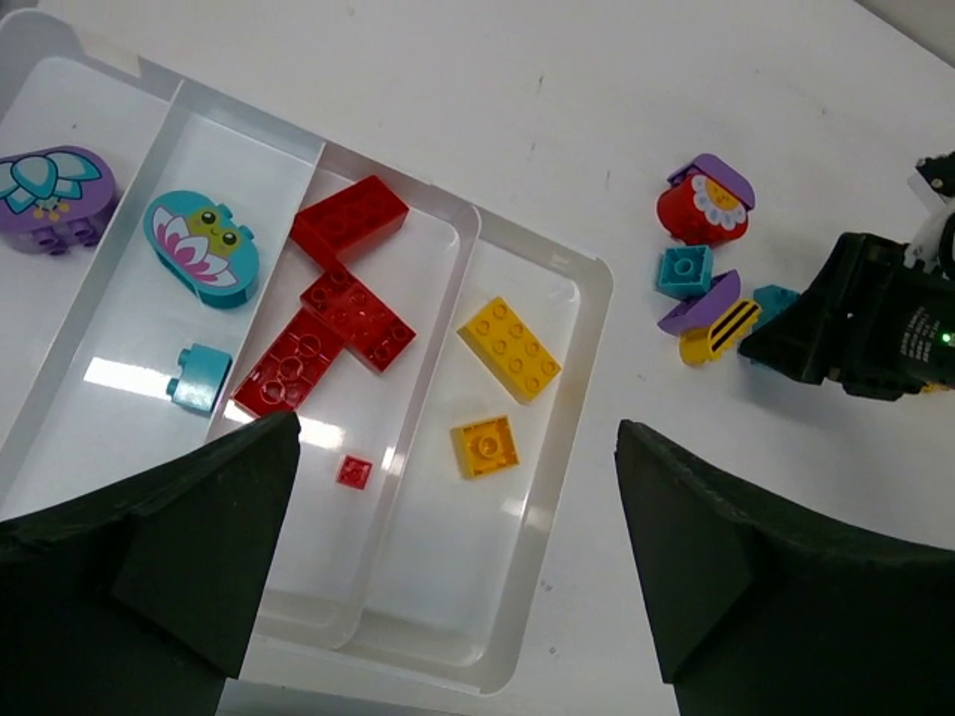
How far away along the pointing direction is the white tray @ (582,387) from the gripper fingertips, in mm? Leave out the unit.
145
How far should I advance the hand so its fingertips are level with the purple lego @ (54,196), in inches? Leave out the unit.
6.3
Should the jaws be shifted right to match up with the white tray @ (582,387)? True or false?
True.
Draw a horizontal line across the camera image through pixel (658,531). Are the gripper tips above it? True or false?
True.
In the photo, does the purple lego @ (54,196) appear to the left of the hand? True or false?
True.
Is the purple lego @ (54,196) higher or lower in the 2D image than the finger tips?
Higher.
